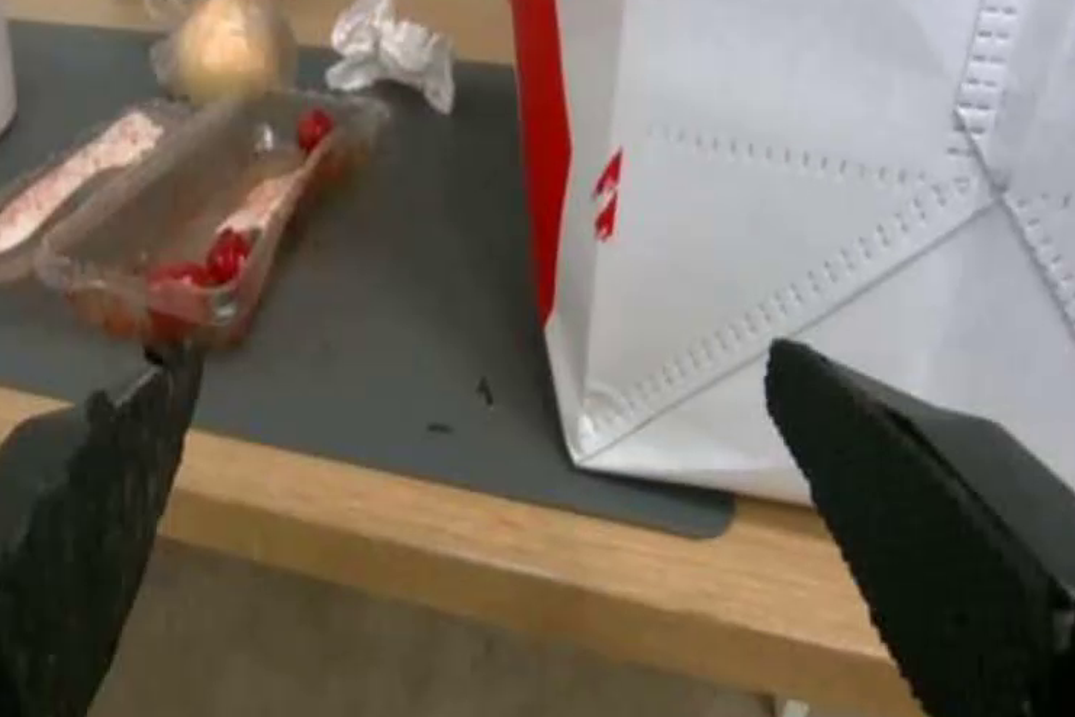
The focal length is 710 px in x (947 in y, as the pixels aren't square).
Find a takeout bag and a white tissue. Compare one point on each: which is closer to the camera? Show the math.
Takeout bag: at (824, 71), depth: about 19.2 cm
White tissue: at (379, 47), depth: about 53.5 cm
Comparison: 19.2 < 53.5
Closer to the camera: takeout bag
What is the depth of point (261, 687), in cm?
107.9
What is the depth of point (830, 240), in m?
0.205
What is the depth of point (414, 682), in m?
1.095
